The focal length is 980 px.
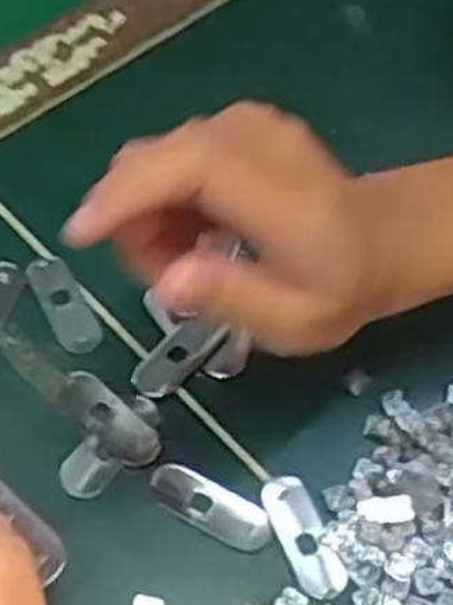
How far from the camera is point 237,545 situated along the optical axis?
36.5cm

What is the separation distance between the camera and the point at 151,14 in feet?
1.724

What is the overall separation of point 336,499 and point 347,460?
1.8 centimetres

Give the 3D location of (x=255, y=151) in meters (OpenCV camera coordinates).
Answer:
(0.008, -0.041, 0.282)

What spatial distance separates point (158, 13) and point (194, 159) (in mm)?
278

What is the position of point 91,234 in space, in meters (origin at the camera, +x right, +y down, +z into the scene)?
(-0.039, -0.019, 0.285)

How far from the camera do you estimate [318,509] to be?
377 mm

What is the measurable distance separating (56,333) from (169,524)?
0.095 metres

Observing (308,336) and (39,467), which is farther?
(39,467)

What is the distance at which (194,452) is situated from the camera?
38.4cm

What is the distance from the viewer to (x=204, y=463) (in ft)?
1.252

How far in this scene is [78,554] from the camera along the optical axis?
1.165 feet

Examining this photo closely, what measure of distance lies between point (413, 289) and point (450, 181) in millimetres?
39

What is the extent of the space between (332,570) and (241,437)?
0.063m

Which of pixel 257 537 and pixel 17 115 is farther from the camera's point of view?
pixel 17 115

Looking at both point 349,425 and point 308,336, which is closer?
point 308,336

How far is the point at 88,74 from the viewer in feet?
1.608

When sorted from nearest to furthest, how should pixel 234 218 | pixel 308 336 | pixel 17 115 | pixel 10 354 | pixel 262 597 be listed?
pixel 234 218 → pixel 308 336 → pixel 262 597 → pixel 10 354 → pixel 17 115

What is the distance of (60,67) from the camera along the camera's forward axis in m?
0.488

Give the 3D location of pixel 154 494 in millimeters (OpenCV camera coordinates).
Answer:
(-28, 74, 371)

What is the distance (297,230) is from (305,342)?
0.042 m

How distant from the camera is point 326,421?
1.314 feet

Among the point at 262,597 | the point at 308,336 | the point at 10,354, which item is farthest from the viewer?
the point at 10,354
